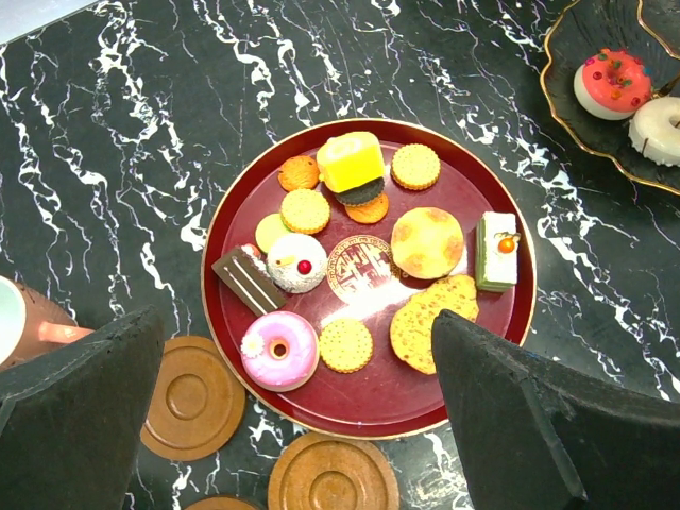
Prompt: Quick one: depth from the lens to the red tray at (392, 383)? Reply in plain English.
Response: Relative to the camera, the red tray at (392, 383) sits at a depth of 41.1 cm.

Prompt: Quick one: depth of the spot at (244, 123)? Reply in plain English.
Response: Relative to the camera, the spot at (244, 123) sits at a depth of 49.6 cm.

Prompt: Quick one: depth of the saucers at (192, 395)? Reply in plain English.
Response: Relative to the camera, the saucers at (192, 395) sits at a depth of 40.7 cm.

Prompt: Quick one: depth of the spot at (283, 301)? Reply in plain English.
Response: Relative to the camera, the spot at (283, 301) sits at a depth of 42.7 cm.

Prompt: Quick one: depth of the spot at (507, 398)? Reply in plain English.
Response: Relative to the camera, the spot at (507, 398) sits at a depth of 9.7 cm.

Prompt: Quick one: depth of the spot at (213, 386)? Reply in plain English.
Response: Relative to the camera, the spot at (213, 386) sits at a depth of 40.7 cm.

